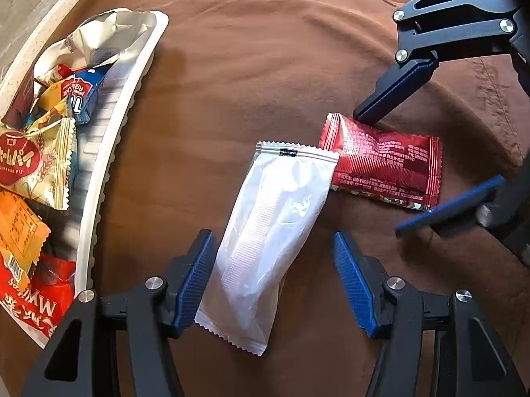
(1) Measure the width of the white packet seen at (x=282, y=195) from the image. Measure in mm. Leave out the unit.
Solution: 35
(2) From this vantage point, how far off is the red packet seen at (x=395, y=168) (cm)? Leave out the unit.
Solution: 13
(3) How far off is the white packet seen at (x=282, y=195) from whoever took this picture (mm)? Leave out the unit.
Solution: 109
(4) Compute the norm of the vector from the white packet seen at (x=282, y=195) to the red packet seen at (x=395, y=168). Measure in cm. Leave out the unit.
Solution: 7
